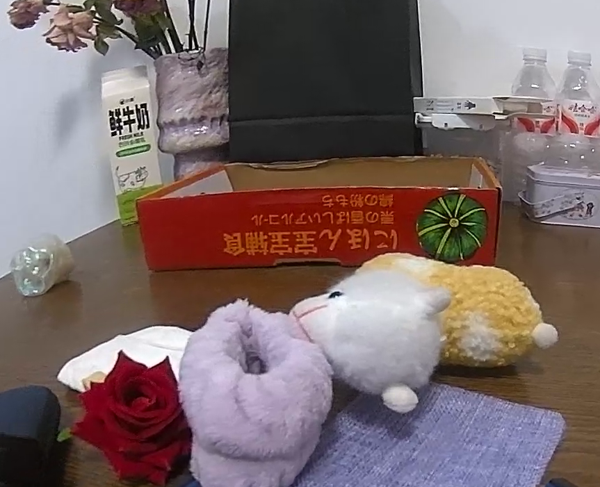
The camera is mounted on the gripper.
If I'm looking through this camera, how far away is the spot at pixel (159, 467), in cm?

19.5

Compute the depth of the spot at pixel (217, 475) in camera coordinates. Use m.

0.168

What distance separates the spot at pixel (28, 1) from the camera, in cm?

68.1

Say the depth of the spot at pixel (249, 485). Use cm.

16.5

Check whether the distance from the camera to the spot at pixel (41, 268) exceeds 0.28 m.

yep

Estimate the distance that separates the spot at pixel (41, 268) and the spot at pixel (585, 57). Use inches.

27.5

